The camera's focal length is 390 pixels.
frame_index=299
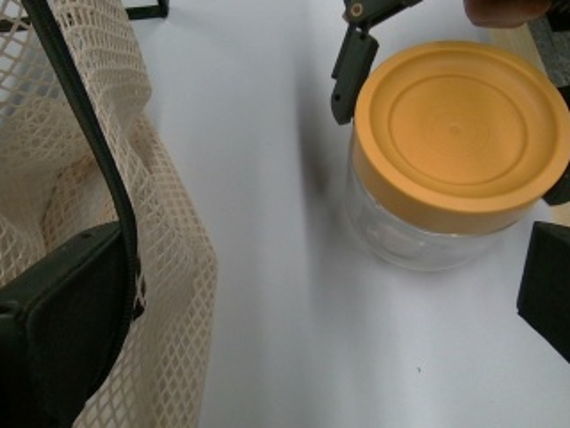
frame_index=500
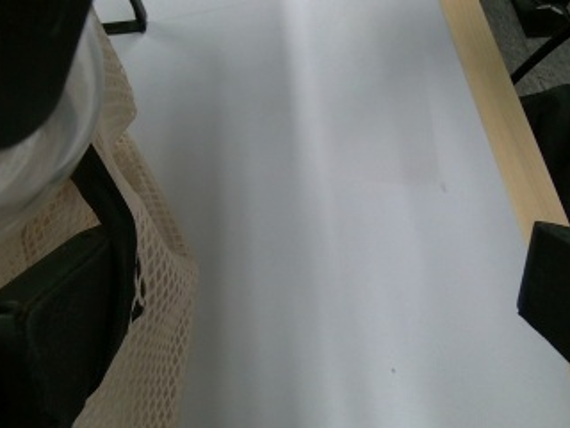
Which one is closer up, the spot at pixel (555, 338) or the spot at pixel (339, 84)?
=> the spot at pixel (555, 338)
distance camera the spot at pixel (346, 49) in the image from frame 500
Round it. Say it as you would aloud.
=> twenty-nine centimetres
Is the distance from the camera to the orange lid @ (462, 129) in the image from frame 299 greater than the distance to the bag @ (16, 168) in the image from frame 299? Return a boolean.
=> false
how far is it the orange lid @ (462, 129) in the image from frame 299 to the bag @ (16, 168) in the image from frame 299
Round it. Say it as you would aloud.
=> twenty-three centimetres
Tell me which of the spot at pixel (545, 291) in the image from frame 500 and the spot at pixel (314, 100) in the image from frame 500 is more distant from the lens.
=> the spot at pixel (314, 100) in the image from frame 500
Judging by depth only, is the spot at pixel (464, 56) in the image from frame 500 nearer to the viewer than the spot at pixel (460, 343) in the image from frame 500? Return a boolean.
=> false
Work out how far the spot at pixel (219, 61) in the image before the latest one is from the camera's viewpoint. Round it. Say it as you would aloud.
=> twenty-nine centimetres
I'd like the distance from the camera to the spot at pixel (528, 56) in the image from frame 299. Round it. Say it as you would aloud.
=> twenty-seven centimetres
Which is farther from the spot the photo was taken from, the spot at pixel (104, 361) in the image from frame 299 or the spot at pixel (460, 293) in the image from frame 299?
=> the spot at pixel (460, 293) in the image from frame 299
